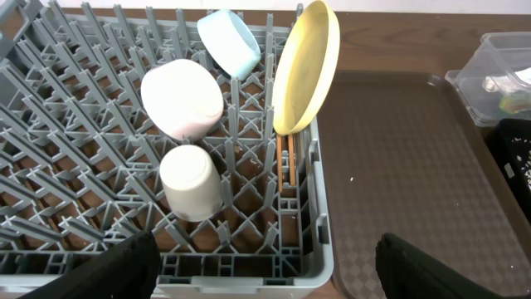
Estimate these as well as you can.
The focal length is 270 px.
Is the yellow plate at [309, 58] within a radius of 200 mm around the gripper fingertips?

No

Is the tool tip left of the cup at [191, 178]?

No

How far does the cup at [191, 178] lie from the point of view of this shot?

Looks like 290 mm.

